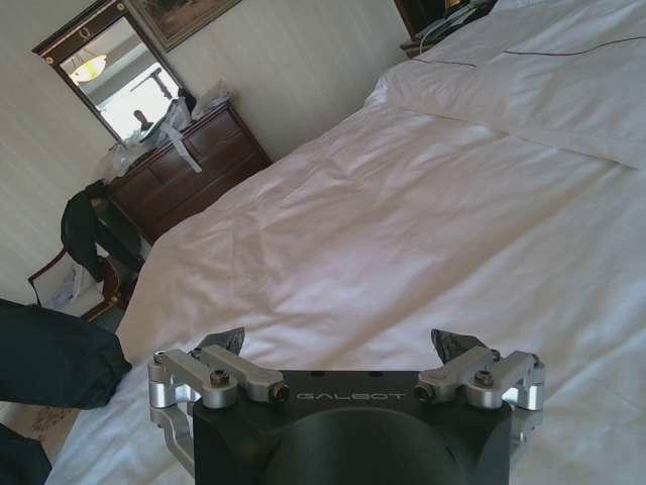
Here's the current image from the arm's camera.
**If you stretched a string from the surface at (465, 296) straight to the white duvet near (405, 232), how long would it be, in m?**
0.198 m

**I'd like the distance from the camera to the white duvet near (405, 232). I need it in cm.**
65.0 cm

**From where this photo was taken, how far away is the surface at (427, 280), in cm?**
54.0 cm

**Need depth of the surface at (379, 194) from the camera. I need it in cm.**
82.9 cm

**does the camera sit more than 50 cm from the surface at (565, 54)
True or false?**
True

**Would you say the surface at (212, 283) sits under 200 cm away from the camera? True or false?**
True

